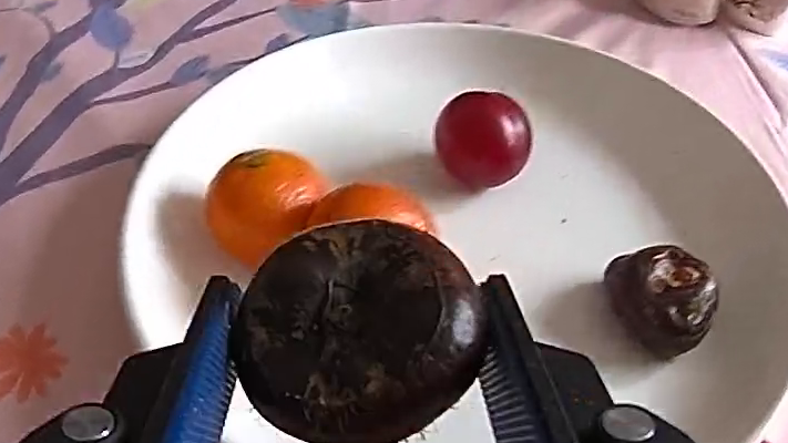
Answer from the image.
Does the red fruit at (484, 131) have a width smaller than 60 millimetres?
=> Yes
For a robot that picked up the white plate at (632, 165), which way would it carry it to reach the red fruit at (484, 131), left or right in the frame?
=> Left
